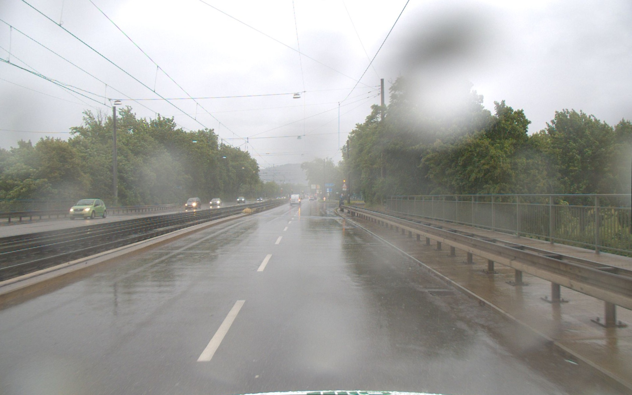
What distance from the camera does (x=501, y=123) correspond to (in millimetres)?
38193

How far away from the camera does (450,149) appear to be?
3636 centimetres

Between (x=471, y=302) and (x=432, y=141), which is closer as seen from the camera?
(x=471, y=302)

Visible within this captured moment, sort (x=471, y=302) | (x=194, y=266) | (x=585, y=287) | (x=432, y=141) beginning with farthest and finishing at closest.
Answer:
(x=432, y=141), (x=194, y=266), (x=471, y=302), (x=585, y=287)

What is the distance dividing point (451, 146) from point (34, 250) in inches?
1120

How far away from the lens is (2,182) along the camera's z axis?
56204mm

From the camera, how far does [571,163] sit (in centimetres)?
6165

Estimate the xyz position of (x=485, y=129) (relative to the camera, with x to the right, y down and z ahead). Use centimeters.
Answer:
(1236, -464, 3989)

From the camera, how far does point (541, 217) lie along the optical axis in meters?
15.6

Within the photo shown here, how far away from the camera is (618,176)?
58.3 m

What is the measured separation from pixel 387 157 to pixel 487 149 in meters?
18.3

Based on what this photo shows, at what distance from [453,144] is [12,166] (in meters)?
47.2

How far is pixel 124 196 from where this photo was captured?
223 ft

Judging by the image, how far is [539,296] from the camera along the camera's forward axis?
7.56 meters

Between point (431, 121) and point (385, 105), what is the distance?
7500 mm

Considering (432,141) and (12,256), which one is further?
(432,141)

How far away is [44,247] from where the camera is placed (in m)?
14.1

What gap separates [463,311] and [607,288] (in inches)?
77.3

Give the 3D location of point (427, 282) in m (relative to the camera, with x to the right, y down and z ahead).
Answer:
(1.87, 1.49, 9.40)

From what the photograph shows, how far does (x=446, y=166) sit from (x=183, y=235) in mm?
22810

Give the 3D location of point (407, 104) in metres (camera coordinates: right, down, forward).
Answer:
(6.85, -6.85, 42.48)

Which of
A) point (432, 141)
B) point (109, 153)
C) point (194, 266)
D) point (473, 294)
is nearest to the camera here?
point (473, 294)
